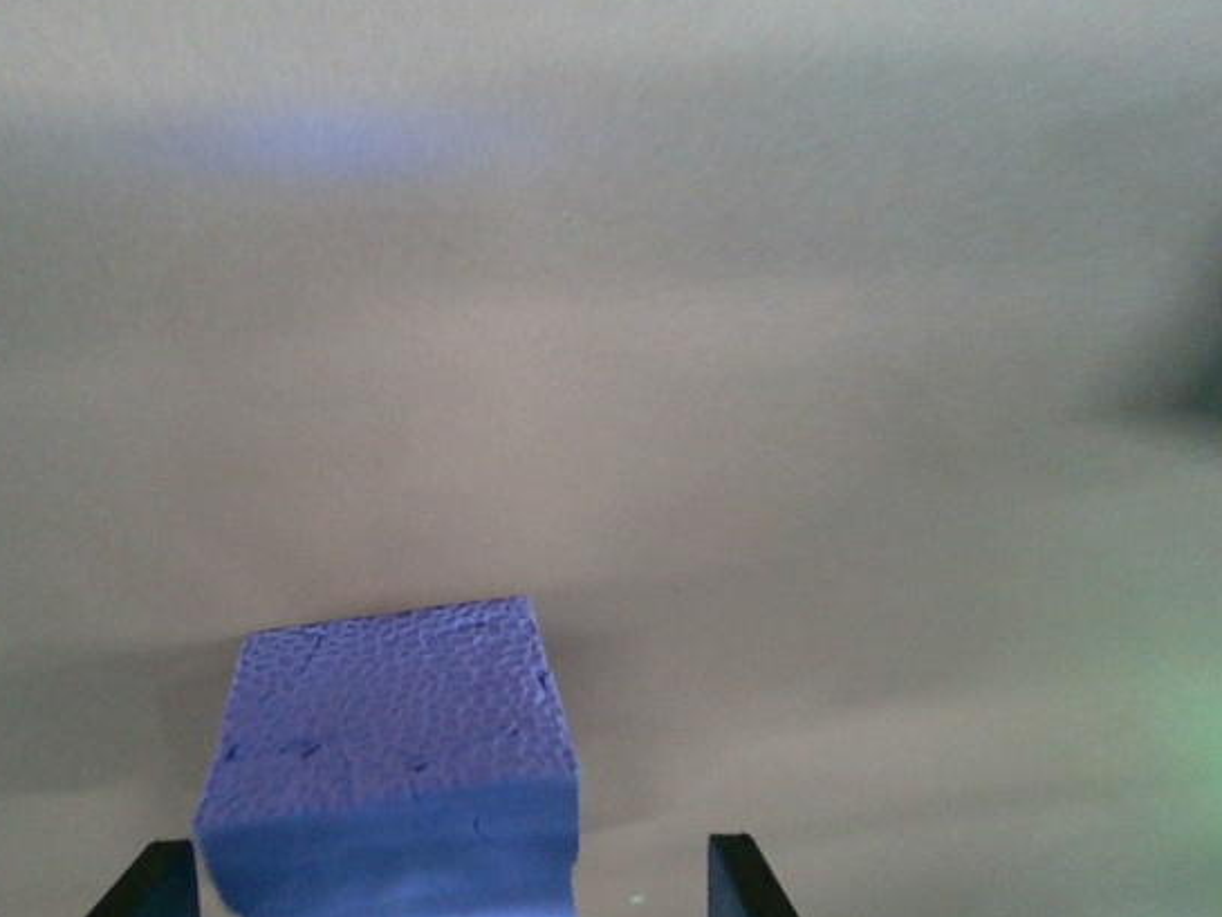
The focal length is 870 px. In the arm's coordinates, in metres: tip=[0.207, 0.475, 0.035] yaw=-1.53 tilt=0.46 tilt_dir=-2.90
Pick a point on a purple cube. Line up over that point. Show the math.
Purple cube: pixel (397, 823)
Going straight down, the gripper lands at: (457, 848)
Error right in the picture ~ -0.010 m
Error up in the picture ~ 0.024 m
Picture right, in the arm's axes = (cos(yaw), sin(yaw)) = (cos(-1.53), sin(-1.53)) = (0.041, -0.999)
Picture up, in the arm's axes = (-sin(yaw), cos(yaw)) = (0.999, 0.041)
Move = error right * picture right + error up * picture up = -0.010 * (0.041, -0.999) + 0.024 * (0.999, 0.041) = (0.024, 0.011) m
Target = tip + move = (0.207, 0.475) + (0.024, 0.011) = (0.231, 0.486) m
Length of the move = sqrt(0.024**2 + 0.011**2) = 0.026 m
Lined up already (within 0.02 m)? 0.026 >= 0.02, so no
